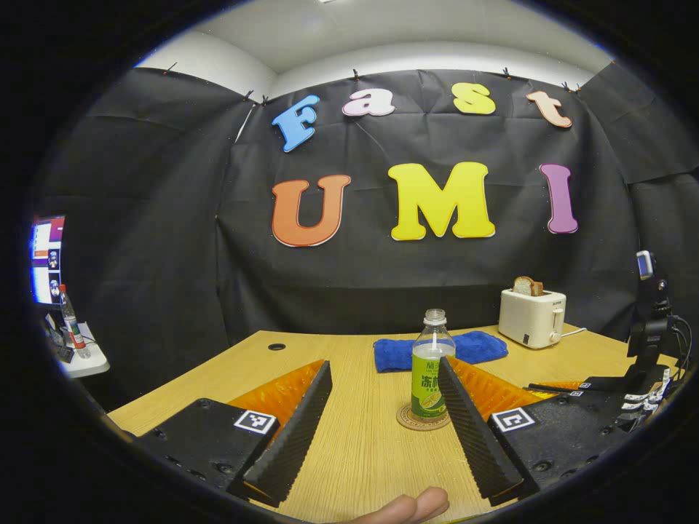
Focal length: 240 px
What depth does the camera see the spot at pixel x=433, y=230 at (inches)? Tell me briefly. Roughly 24.8 inches from the viewpoint.
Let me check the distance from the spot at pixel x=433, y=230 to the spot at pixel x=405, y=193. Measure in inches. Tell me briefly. 6.1 inches or so.
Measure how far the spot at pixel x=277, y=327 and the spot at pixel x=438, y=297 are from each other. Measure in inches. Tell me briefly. roughly 22.2 inches
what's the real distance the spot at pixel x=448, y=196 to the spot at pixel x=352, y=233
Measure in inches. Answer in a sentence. It's about 12.5 inches.
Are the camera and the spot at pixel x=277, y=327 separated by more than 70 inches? no
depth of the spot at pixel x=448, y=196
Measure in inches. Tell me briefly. 24.3 inches.
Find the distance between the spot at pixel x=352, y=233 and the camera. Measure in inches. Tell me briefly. 27.4 inches.
